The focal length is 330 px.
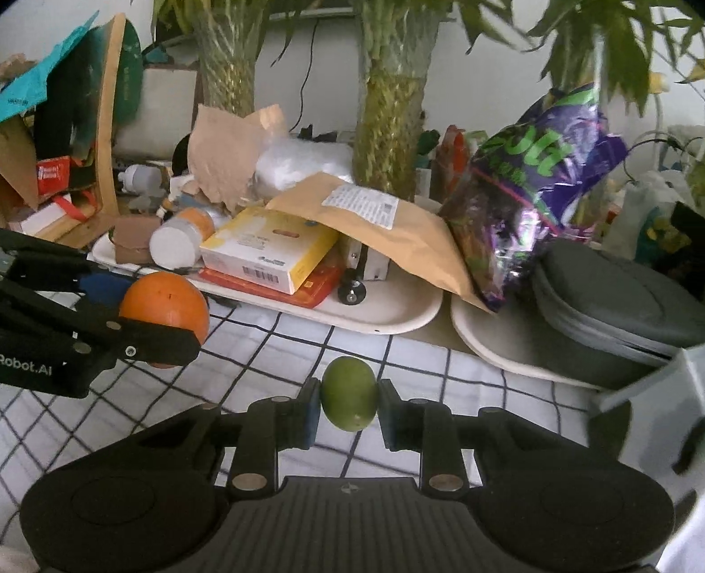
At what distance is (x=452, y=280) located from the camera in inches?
10.05

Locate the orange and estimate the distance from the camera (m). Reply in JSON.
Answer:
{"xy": [168, 305], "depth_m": 0.145}

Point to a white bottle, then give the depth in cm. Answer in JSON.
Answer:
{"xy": [175, 243], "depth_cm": 29.1}

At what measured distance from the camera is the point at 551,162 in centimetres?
22.5

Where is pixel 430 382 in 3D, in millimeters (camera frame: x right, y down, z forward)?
(56, 68, 226)

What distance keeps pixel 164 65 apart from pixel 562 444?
1055mm

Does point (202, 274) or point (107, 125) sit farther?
point (107, 125)

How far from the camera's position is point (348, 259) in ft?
1.05

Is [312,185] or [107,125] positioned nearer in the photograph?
[312,185]

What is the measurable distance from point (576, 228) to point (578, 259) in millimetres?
108

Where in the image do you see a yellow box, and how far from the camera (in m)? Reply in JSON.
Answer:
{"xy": [268, 252], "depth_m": 0.297}

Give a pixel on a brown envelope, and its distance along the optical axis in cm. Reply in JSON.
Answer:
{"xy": [389, 227], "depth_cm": 26.1}

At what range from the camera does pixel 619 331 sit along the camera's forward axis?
0.565 ft

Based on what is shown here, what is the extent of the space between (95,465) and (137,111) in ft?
3.07

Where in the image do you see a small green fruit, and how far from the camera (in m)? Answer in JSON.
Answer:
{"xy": [349, 393], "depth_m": 0.125}

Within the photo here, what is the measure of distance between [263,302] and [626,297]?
11.54 inches

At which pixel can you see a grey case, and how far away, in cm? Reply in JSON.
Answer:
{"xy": [622, 294], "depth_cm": 19.4}

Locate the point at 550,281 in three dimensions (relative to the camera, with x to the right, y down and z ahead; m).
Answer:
(0.150, -0.006, 0.222)

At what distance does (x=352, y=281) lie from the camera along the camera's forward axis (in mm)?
291

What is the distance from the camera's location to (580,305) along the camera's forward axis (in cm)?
19.0

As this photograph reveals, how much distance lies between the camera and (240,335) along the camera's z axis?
257 millimetres

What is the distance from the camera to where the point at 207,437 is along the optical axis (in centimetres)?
6.9

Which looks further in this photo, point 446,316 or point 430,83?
point 430,83
